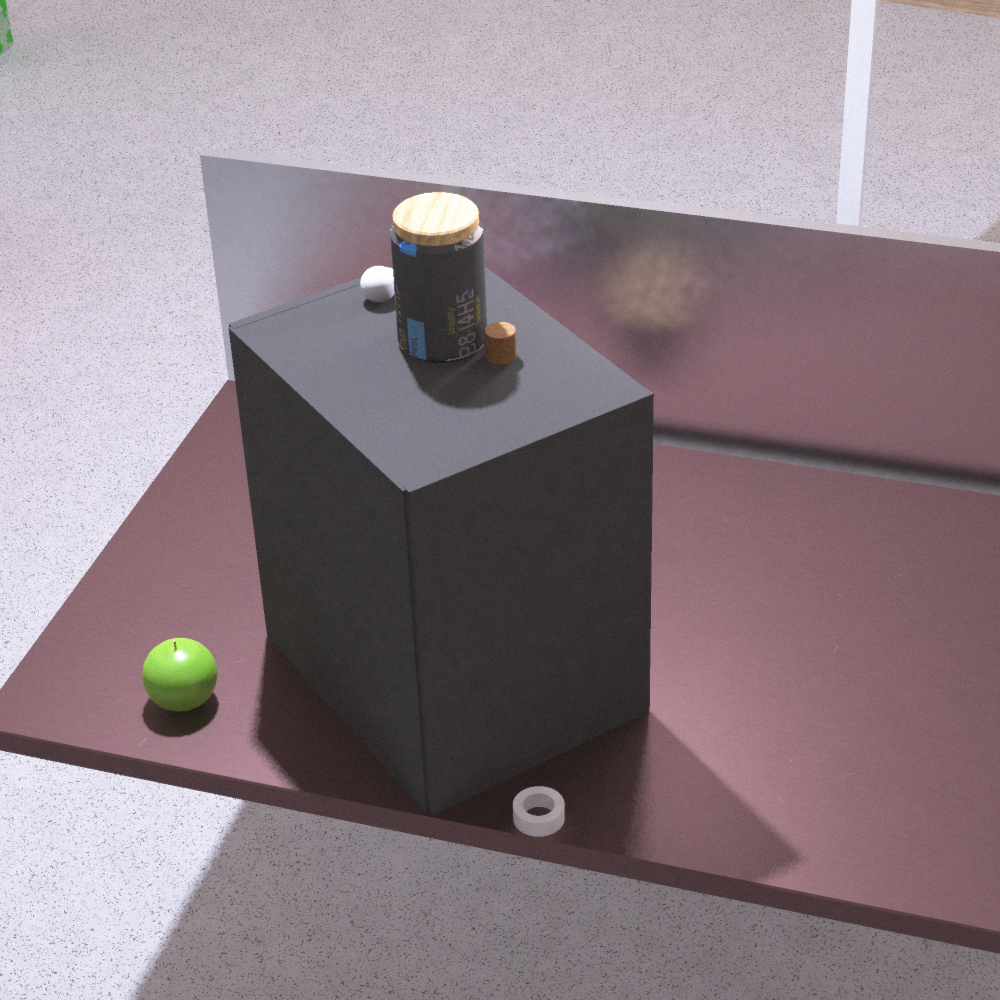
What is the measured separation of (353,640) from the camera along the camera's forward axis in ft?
7.152

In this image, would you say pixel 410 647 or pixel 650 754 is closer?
pixel 410 647

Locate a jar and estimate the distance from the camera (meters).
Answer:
[439,277], 2.040 meters

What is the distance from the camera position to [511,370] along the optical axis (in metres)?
2.090

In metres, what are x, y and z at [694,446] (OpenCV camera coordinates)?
(0.243, -0.067, 2.700)

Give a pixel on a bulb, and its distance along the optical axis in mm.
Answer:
(378,284), 2174 mm

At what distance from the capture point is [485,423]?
79.46 inches

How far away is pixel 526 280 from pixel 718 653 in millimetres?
552

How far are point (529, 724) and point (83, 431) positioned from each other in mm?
2080

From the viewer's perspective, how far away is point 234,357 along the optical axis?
7.167ft

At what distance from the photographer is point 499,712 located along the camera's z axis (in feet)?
7.067

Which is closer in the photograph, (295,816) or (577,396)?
(577,396)

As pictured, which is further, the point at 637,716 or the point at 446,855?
the point at 446,855

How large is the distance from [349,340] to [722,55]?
11.019 feet

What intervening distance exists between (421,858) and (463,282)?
4.344ft

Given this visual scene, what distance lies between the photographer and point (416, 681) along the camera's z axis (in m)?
2.072

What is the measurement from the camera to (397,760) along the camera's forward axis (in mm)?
2194

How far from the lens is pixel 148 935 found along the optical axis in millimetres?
3050

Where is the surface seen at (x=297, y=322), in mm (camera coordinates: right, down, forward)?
(-204, -179, 2173)
